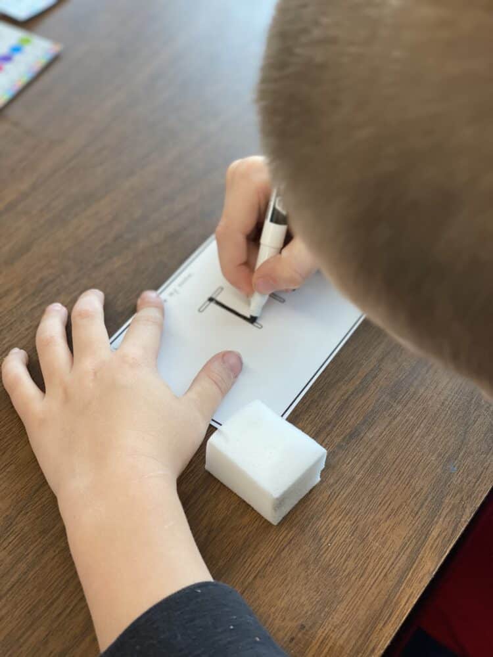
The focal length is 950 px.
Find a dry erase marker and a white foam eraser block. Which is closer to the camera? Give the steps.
Dry erase marker: pixel (269, 246), depth ~ 40.7 cm
White foam eraser block: pixel (265, 460), depth ~ 34.7 cm
Comparison: 34.7 < 40.7
Closer: white foam eraser block
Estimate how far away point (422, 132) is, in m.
0.254
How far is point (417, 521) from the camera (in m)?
0.351
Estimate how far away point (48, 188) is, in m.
0.455
